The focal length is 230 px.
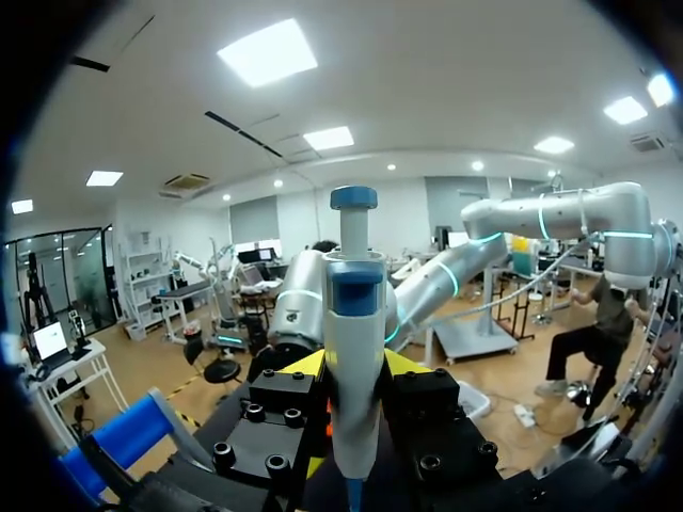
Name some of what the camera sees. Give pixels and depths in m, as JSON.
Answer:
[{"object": "pipette", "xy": [355, 319], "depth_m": 0.086}]

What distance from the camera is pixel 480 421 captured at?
1068mm

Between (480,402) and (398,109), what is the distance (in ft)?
9.12

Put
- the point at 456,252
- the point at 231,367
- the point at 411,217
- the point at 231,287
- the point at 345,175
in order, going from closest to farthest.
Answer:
1. the point at 456,252
2. the point at 231,367
3. the point at 231,287
4. the point at 345,175
5. the point at 411,217

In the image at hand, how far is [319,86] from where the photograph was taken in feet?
5.04

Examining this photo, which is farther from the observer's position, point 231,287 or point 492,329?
point 231,287

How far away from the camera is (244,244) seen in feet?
18.90

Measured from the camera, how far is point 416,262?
2352 mm

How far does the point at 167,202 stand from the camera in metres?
3.62

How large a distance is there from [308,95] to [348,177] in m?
3.08

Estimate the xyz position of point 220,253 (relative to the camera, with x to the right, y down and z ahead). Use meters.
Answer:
(-2.000, -0.205, 3.016)

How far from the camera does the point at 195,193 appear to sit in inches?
146.67

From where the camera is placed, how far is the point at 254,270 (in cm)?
262.0

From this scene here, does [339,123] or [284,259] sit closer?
[339,123]

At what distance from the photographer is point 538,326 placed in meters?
2.09

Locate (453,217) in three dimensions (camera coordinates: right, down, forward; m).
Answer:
(2.435, -1.208, 5.029)

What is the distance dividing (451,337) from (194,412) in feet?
8.52

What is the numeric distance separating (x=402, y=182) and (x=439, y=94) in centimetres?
340.0
